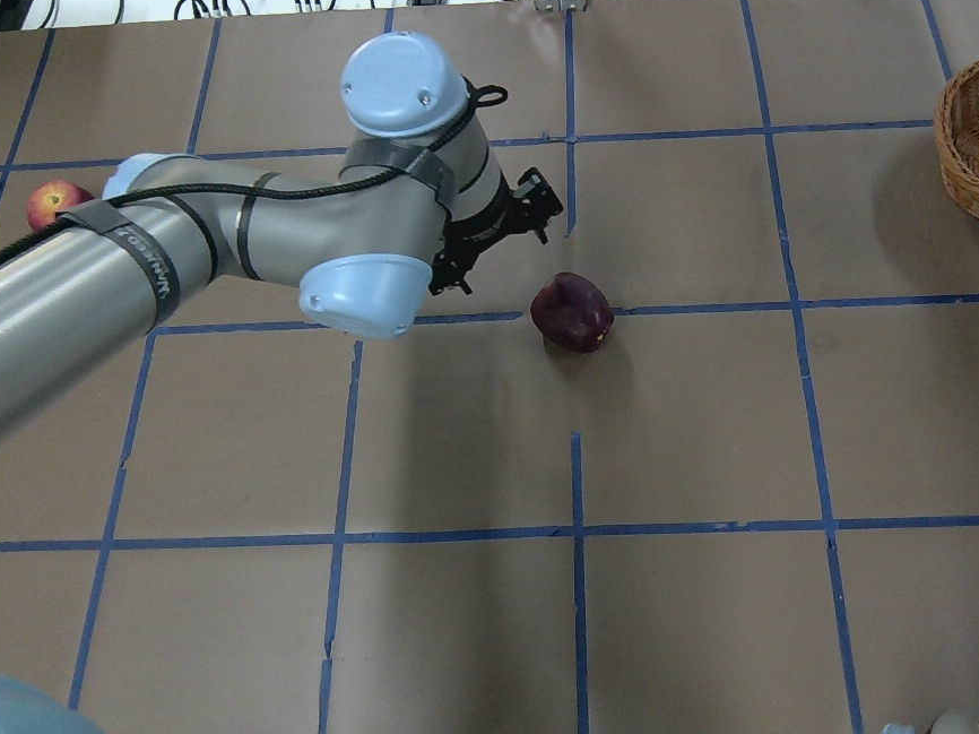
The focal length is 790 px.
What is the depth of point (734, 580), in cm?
76.0
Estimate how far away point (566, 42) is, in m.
1.042
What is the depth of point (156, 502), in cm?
82.4
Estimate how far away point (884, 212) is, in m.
0.913
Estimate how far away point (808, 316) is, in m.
0.868
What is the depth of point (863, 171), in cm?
94.2
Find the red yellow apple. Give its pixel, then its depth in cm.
(49, 197), 90.7 cm
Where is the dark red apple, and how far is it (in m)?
(572, 314), 0.811 m
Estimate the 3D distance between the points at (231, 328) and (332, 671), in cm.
39.4
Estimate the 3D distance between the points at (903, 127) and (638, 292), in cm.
39.2
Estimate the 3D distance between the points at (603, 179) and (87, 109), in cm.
69.1
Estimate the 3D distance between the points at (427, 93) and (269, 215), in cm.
12.7
